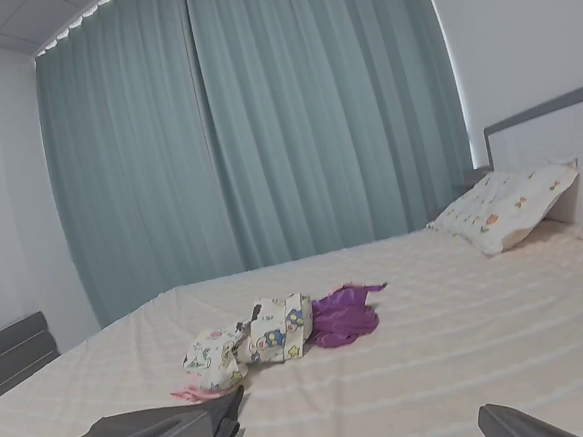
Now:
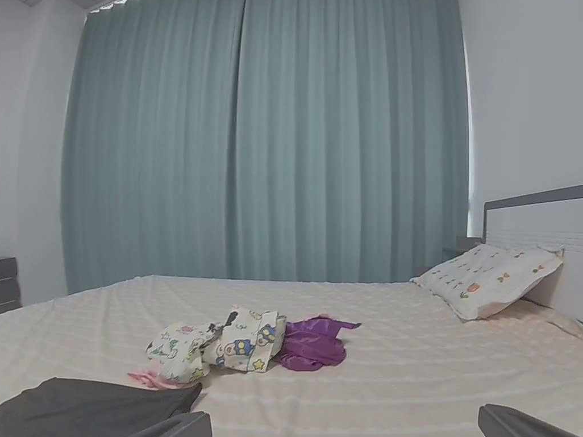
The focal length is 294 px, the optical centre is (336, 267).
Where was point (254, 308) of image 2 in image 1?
[277, 295]
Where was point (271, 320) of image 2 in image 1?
[296, 304]
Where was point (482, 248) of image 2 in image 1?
[491, 176]
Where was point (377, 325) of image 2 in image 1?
[404, 281]
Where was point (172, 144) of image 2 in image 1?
[156, 156]
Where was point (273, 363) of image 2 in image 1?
[308, 346]
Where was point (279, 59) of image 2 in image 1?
[236, 40]
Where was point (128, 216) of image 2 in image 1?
[136, 238]
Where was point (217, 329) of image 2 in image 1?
[244, 326]
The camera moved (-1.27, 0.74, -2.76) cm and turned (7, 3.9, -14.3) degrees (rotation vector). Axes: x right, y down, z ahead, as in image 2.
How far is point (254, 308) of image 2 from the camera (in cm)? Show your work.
Same point in image 1: (277, 295)
Lens distortion: small
Without the rotation = (277, 295) rotated by (-7, -3.9, 14.3) degrees = (245, 314)
Shift in x = 245 - 254 = -9 px, too small to triangulate
Depth by eye: about 103.8 cm
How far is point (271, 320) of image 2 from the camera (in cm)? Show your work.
Same point in image 1: (296, 304)
Lens distortion: small
Without the rotation = (296, 304) rotated by (-7, -3.9, 14.3) degrees = (262, 328)
Shift in x = 262 - 271 = -9 px, too small to triangulate
Depth by eye: about 62.8 cm
